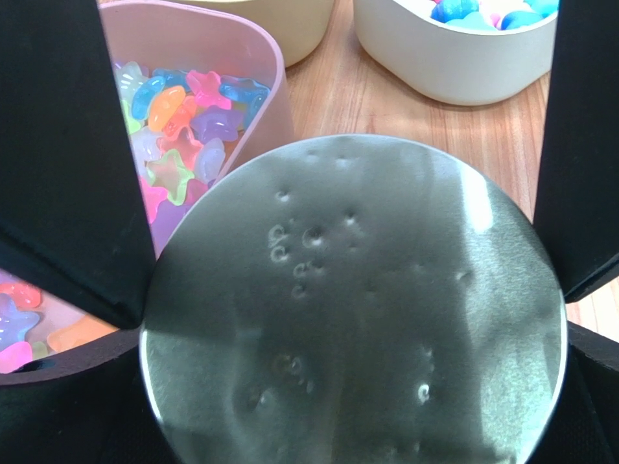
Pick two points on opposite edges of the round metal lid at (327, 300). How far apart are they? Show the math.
True size ≈ 7.7 cm
Edge pixels: (148, 300), (562, 300)
Size in pixels = 562 - 148 = 414 px
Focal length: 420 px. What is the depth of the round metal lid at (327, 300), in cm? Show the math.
Distance from the camera = focal length × true size / size in pixels = 420 × 7.7 / 414 = 7.8 cm
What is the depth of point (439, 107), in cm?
19.9
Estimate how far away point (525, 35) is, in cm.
16.1
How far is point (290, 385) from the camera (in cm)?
7.0
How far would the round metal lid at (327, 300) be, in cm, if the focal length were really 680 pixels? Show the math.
Distance from the camera = focal length × true size / size in pixels = 680 × 7.7 / 414 = 12.6 cm
